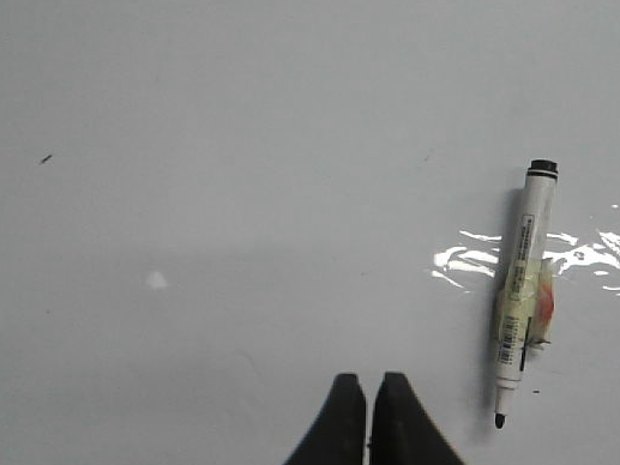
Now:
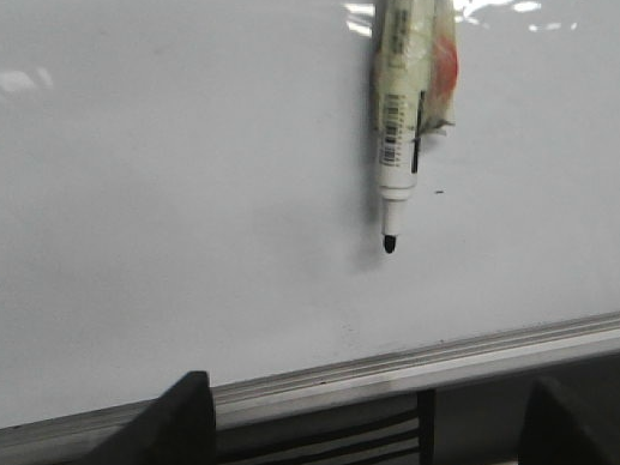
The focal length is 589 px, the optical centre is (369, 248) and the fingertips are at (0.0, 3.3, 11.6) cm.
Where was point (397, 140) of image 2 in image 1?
[512, 346]
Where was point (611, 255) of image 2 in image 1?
out of view
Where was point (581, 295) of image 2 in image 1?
out of view
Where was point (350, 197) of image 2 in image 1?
[472, 385]
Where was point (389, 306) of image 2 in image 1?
out of view
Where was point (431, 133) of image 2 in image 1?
[533, 347]
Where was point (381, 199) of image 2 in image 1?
[496, 387]
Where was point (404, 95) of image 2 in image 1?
[518, 318]
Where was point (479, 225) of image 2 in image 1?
[565, 422]
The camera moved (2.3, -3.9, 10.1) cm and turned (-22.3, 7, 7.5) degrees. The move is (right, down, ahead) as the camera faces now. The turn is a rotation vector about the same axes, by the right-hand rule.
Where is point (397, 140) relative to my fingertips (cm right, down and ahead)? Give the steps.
Same point in image 1: (512, 346)
Lens distortion: small
Corrected for the turn = (512, 346) rotated by (22.3, -7, -7.5) degrees = (435, 99)
Parallax in y = 99 - 140 = -41 px
Pixels from centre = 99 - 248 = -149 px
Depth = (focal length · move down - pixels from centre · move ahead) / parallax = (589 · (-3.9) - (-149) · 10.1) / (-41) = (-2297.1 - (-1504.9)) / (-41) = -792.2 / (-41) = 19.3 cm
Right of the camera = (x - centre x) · depth / focal length = (397 - 369) · 19.3 / 589 = 0.9 cm
Down from the camera = (y - centre y) · depth / focal length = (140 - 248) · 19.3 / 589 = -3.5 cm
Offset = (right, down, depth) - fingertips = (0.9, -3.5, 19.3) - (0.0, 3.3, 11.6) = (0.9, -6.8, 7.7) cm
Would closing now pinch that exact spot? no
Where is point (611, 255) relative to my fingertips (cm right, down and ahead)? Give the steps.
Same point in image 1: out of view, so can't triangulate
Depth by eye ≈ 24.8 cm
Right of the camera = (x - centre x) · depth / focal length = (611 - 369) · 24.8 / 589 = 10.2 cm
Down from the camera = (y - centre y) · depth / focal length = (255 - 248) · 24.8 / 589 = 0.3 cm
Offset = (right, down, depth) - fingertips = (10.2, 0.3, 24.8) - (0.0, 3.3, 11.6) = (10.2, -3.0, 13.2) cm
Would closing now pinch that exact spot? no
